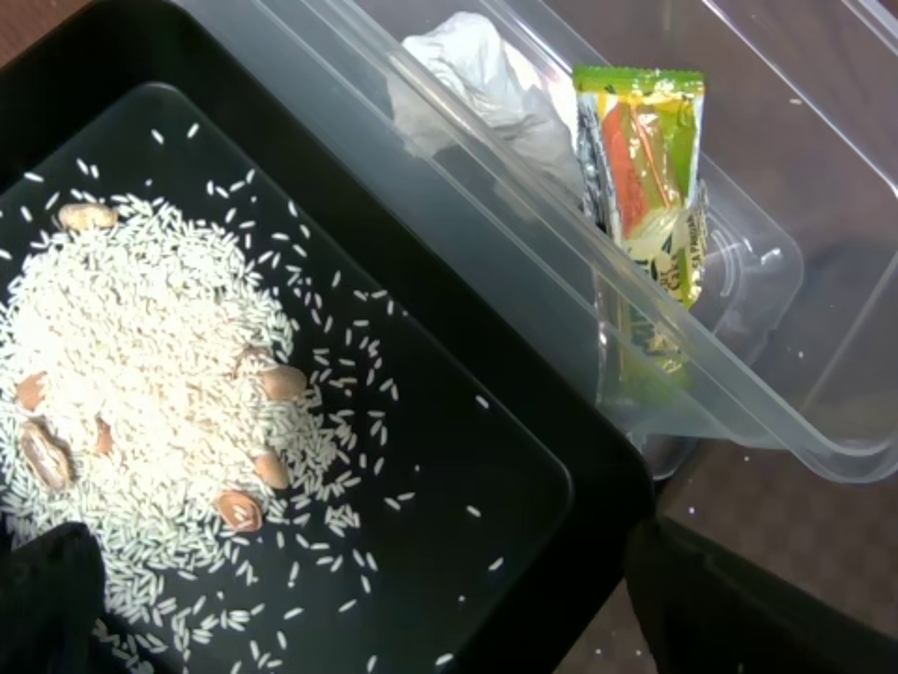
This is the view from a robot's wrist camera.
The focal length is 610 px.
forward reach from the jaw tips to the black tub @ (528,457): 5.2 in
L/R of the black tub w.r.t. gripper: right
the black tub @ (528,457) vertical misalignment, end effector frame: 3.2 in down
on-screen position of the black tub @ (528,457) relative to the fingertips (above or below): above
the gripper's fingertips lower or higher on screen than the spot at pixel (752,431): lower
